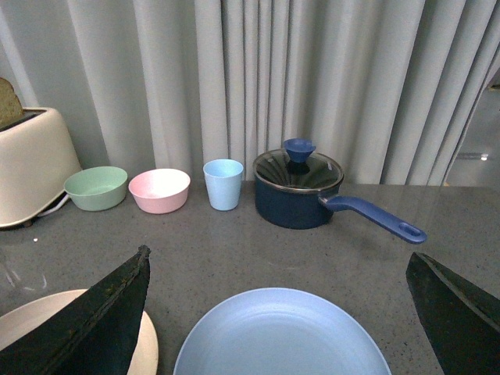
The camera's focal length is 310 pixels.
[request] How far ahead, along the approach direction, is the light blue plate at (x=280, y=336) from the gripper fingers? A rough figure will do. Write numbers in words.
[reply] Six inches
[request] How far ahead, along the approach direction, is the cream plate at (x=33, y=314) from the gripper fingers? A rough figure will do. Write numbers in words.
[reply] Seven inches
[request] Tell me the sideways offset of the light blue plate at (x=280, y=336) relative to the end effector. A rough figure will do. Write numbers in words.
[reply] Right: one inch
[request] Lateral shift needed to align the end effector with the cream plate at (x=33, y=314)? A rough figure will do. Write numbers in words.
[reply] Left: eleven inches
